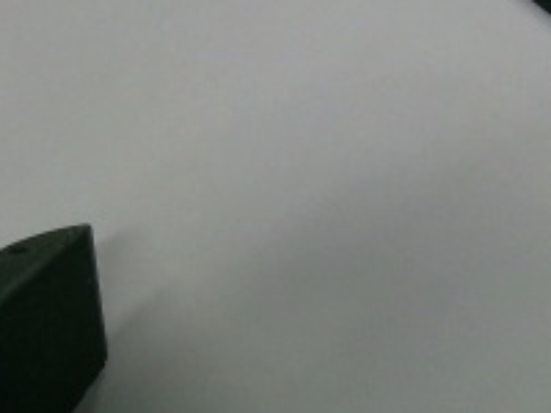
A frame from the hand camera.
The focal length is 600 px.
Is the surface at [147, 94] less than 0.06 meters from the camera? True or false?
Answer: False.
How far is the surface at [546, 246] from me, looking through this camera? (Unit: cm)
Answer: It's roughly 10.1 centimeters from the lens.
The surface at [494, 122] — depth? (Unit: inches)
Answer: Estimated at 4.5 inches.
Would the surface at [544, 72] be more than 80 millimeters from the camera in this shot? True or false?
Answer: True.
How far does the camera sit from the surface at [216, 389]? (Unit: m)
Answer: Somewhere near 0.097 meters.
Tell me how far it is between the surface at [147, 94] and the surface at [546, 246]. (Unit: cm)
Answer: Looks like 8.2 centimeters.
